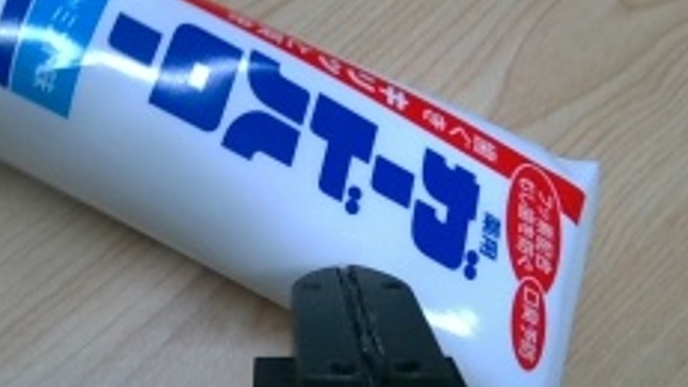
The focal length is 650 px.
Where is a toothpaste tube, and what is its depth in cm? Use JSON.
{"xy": [242, 144], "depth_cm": 10.5}
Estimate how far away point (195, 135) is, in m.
0.105
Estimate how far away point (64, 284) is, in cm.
12.4
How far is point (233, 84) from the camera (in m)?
0.105
